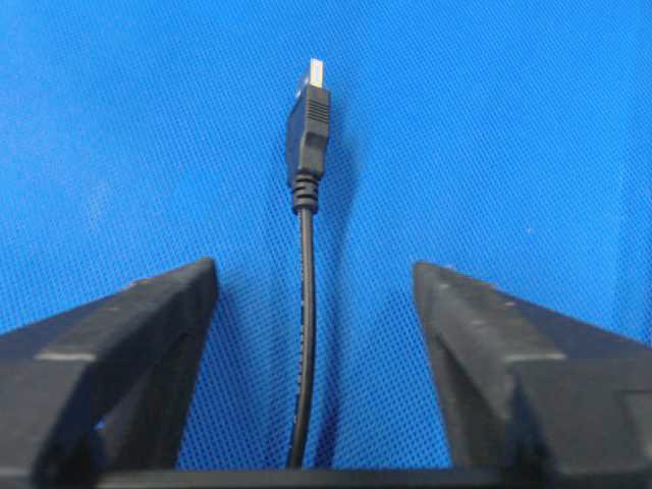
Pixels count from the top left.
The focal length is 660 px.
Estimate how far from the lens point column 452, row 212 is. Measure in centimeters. around 17.2 cm
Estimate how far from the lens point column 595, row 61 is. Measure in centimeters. around 19.6 cm
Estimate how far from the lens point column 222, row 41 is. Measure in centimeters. around 18.7 cm
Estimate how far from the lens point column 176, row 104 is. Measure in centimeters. around 17.8 cm
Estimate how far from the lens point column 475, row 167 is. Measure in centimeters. around 17.9 cm
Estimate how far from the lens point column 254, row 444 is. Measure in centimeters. around 14.6 cm
